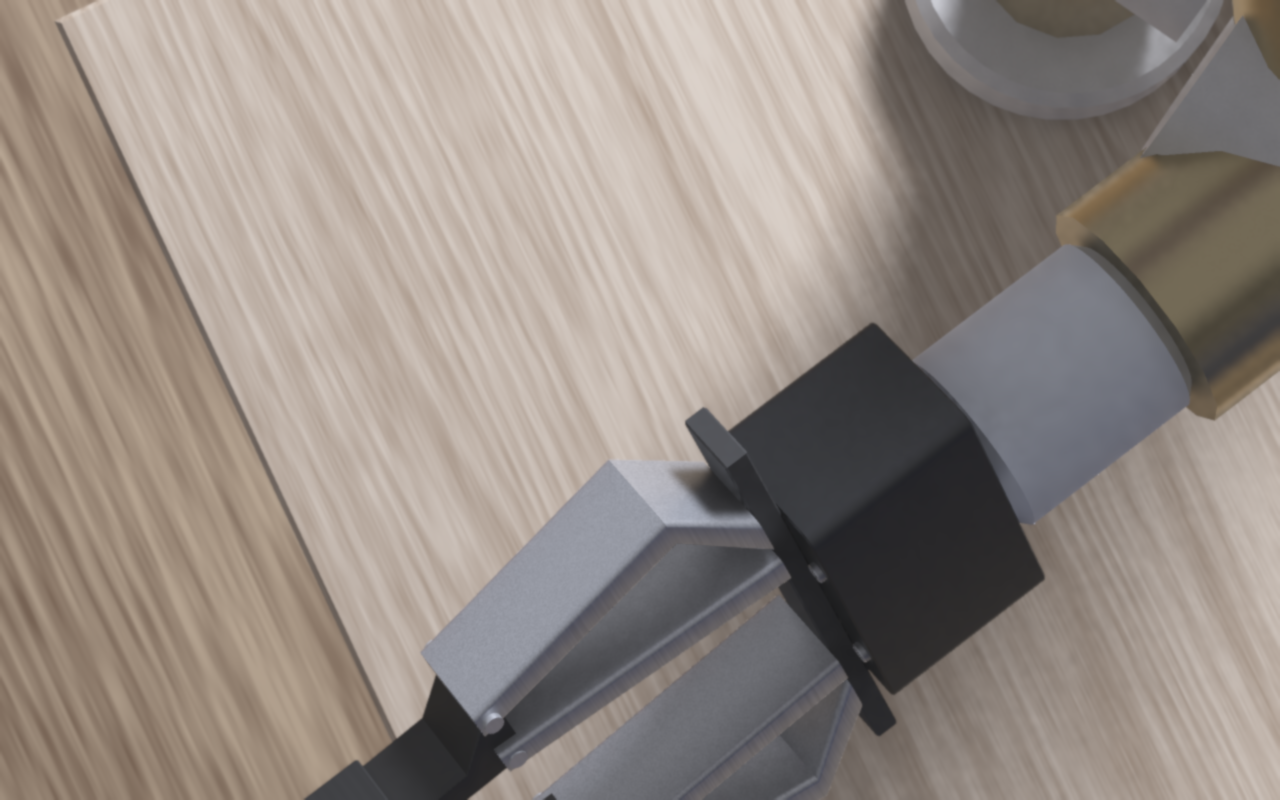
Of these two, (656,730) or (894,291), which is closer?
(656,730)

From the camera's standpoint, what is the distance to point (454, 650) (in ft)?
3.08

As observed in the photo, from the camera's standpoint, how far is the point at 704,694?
3.261 ft

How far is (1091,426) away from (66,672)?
138.1 cm

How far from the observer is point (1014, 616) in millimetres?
1342

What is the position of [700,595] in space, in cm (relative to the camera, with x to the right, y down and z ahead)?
(1.3, 4.3, 95.1)

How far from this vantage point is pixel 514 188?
1351mm

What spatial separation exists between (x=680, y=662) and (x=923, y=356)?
376mm

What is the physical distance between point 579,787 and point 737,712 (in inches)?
1.60

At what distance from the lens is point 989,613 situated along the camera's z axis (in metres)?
0.99

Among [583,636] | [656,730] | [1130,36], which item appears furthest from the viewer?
[1130,36]

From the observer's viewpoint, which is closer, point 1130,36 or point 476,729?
point 476,729

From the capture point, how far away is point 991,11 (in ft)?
4.33

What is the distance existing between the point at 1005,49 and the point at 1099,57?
0.03m

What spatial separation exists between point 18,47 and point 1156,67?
110.3cm

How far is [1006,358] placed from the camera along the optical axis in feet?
3.17

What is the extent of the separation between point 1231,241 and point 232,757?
54.24 inches

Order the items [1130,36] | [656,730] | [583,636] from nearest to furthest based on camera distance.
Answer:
[583,636]
[656,730]
[1130,36]

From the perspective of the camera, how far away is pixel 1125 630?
1341 millimetres

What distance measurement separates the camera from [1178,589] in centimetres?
134.2

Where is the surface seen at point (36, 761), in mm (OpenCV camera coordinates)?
(-317, 190, 2277)

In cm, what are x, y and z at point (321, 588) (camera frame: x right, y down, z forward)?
(-9.9, 5.8, 134.3)

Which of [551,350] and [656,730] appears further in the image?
[551,350]
